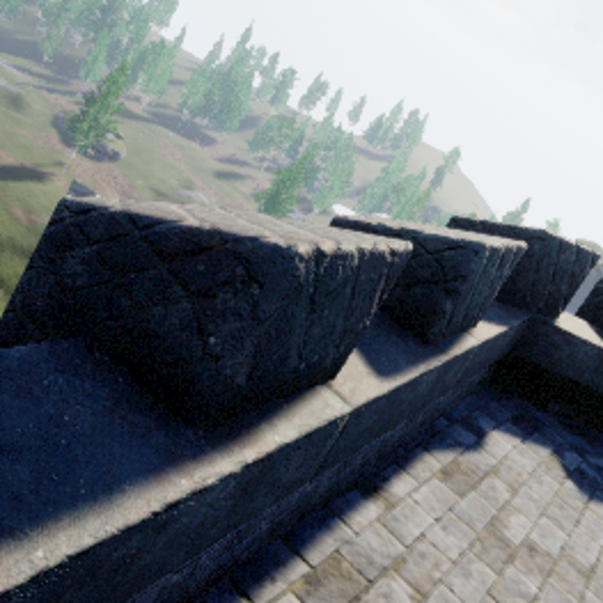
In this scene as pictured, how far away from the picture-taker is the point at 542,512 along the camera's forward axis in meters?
6.77

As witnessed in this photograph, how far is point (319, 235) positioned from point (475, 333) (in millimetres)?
3507

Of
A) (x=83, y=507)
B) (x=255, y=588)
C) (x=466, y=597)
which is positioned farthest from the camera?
(x=466, y=597)

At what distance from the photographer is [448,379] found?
6.18 metres

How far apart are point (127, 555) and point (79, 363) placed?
86cm

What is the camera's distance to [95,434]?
290 cm

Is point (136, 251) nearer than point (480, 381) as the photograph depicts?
Yes

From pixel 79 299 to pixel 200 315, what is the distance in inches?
27.2

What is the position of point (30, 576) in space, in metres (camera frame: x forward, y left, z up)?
(2.27, 0.76, -0.77)

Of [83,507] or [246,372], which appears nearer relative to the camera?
[83,507]

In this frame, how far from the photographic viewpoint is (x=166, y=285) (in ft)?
10.6

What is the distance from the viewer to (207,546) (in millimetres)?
3492

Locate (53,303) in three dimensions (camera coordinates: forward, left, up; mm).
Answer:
(3573, 1150, 7)

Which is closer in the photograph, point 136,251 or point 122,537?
point 122,537

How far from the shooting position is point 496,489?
22.0ft

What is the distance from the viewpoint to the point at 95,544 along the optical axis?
2.48m

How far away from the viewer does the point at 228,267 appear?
10.1 ft

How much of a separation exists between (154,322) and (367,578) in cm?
246

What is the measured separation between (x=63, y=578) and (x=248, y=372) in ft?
3.74

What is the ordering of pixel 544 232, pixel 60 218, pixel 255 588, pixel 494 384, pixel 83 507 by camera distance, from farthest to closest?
pixel 494 384 → pixel 544 232 → pixel 255 588 → pixel 60 218 → pixel 83 507

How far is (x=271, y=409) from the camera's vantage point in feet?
12.2

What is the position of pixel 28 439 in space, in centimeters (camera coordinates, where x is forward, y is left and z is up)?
(271, 94, -46)

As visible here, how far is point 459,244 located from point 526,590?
8.43 ft
